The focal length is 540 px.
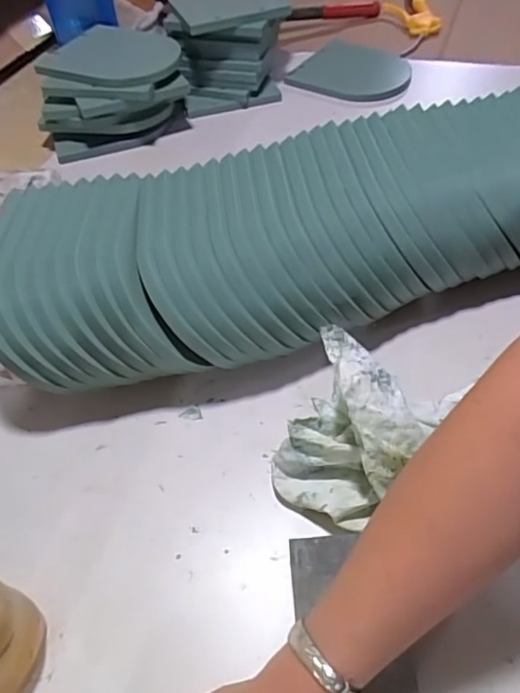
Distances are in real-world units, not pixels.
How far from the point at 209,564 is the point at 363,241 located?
291mm

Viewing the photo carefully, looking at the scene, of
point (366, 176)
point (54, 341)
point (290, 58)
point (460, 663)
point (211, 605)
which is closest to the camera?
point (460, 663)

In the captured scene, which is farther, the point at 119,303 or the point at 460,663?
the point at 119,303

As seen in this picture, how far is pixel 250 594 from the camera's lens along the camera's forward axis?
0.370m

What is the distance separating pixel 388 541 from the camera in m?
0.269

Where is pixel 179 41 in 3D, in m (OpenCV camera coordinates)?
(-0.118, -0.447, 0.816)

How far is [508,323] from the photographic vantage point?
52.4cm

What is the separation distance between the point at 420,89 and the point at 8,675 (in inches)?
36.32

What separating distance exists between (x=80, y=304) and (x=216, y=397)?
14.2 cm

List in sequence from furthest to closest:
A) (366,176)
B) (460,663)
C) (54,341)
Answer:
(366,176)
(54,341)
(460,663)

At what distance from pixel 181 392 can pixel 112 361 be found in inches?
2.98

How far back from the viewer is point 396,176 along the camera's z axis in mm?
525

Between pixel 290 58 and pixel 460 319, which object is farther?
pixel 290 58

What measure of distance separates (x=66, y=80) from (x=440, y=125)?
49.3 cm

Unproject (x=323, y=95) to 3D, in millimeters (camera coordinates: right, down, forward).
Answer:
(101, -396, 873)

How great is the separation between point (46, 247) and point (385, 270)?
28.1cm

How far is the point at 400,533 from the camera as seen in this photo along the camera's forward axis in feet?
0.874

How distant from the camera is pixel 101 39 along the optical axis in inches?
31.51

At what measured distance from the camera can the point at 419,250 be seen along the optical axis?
1.576 ft

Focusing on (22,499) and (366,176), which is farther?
(366,176)

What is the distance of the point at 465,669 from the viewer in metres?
0.330

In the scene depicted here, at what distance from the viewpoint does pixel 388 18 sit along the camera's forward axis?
1112 mm

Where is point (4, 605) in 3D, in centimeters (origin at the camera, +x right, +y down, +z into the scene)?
(-14.4, 14.7, 30.0)
